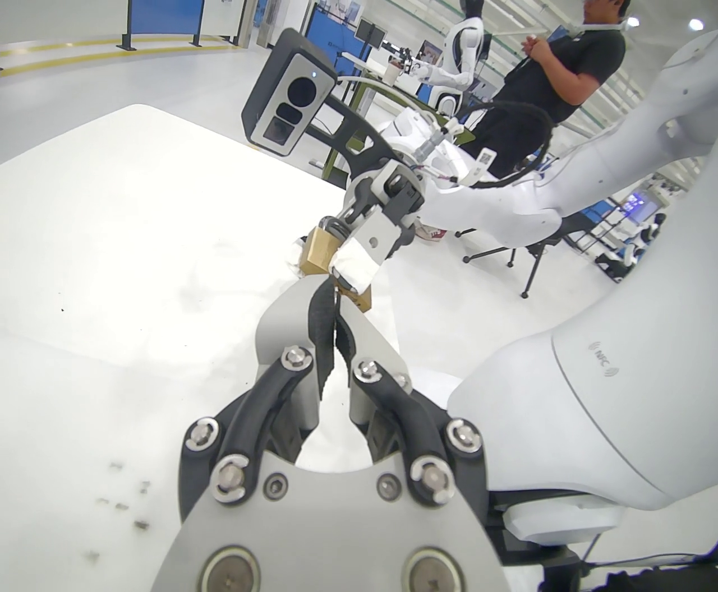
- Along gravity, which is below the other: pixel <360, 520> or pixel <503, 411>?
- Pixel <503, 411>.
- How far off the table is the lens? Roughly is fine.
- About 271 millimetres.
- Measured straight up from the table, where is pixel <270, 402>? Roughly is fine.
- About 196 millimetres.
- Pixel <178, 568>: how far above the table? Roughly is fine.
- About 198 millimetres.
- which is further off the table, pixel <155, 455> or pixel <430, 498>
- Pixel <430, 498>.
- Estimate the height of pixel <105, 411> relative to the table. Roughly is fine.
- About 0 millimetres.
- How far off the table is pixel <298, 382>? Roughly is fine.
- About 196 millimetres.
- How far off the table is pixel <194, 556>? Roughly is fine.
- About 199 millimetres.
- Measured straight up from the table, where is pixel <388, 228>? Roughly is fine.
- About 211 millimetres.
